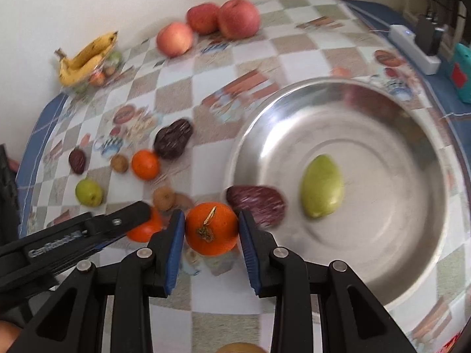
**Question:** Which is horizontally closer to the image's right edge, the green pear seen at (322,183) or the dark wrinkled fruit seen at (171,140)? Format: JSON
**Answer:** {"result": "the green pear"}

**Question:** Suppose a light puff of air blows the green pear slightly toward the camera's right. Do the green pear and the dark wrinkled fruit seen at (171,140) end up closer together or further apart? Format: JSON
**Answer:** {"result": "further apart"}

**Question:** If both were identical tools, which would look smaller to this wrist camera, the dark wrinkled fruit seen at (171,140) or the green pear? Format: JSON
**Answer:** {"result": "the dark wrinkled fruit"}

